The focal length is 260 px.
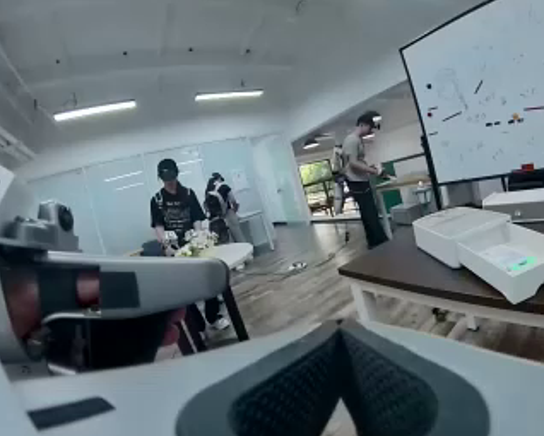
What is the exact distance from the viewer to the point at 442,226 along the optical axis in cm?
61.1

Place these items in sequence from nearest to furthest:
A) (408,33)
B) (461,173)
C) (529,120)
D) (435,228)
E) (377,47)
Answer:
(435,228) → (529,120) → (461,173) → (408,33) → (377,47)

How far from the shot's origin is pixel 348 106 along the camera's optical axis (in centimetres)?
418.3

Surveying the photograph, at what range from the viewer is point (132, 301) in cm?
12.6

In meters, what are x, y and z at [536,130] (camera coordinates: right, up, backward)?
(1.135, 0.374, -0.715)

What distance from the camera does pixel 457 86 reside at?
99.5cm

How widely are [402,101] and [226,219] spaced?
3649 millimetres

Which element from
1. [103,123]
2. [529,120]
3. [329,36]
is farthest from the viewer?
[103,123]

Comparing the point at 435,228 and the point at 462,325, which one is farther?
the point at 462,325

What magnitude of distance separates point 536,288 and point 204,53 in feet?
17.186

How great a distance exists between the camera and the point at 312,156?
580.5 centimetres

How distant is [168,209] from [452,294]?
6.785ft

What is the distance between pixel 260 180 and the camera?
562.1 centimetres

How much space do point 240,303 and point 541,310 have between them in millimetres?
2747

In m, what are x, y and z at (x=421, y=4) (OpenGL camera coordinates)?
(1.804, 2.826, -2.337)

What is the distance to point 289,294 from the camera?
8.470ft

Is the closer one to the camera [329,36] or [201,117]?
[329,36]

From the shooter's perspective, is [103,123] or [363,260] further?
[103,123]

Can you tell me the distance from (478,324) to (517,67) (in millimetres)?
1357

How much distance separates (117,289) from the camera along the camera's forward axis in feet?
0.402

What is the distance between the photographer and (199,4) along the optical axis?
2.939 metres

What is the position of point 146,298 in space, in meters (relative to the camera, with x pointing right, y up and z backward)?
(-0.064, -0.040, -0.130)

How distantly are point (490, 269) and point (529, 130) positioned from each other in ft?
3.116
